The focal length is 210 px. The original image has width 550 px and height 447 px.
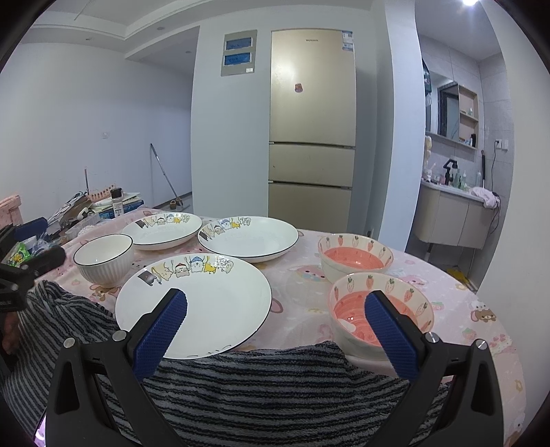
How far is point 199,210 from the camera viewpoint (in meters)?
2.140

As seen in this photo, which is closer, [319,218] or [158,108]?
[319,218]

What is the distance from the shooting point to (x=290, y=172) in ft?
4.149

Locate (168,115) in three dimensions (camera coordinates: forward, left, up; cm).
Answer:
(283.8, 175.4, 190.7)

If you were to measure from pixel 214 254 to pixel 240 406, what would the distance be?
0.251 metres

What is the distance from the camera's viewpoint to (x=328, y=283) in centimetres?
32.5

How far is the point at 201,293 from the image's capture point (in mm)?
287

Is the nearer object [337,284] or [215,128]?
[337,284]

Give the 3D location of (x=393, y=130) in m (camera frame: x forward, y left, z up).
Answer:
(1.081, -0.758, 0.630)

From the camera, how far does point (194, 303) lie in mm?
265

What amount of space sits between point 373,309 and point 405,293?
0.175 meters

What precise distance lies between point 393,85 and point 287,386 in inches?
60.12

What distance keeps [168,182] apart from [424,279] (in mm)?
3675

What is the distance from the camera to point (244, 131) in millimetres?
1731

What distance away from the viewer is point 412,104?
3.149ft

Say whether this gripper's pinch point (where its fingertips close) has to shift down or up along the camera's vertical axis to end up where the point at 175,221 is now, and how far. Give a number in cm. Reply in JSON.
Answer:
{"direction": "up", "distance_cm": 5.9}

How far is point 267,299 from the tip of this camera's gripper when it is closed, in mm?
116

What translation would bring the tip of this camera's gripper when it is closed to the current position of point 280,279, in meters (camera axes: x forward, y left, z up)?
(0.204, -0.009, -0.044)

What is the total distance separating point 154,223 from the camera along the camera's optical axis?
1.662 ft

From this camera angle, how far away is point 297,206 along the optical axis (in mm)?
1330

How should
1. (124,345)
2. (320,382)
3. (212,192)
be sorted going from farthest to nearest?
1. (212,192)
2. (320,382)
3. (124,345)

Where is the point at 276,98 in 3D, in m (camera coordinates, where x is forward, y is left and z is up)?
(1.110, -0.016, 0.795)

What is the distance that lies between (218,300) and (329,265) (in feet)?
0.531

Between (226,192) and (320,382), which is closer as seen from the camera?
(320,382)

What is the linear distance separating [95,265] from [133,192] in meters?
2.989

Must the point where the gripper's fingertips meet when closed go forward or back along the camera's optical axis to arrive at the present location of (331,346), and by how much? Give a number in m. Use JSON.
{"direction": "forward", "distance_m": 0.026}

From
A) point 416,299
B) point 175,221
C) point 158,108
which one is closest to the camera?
point 416,299
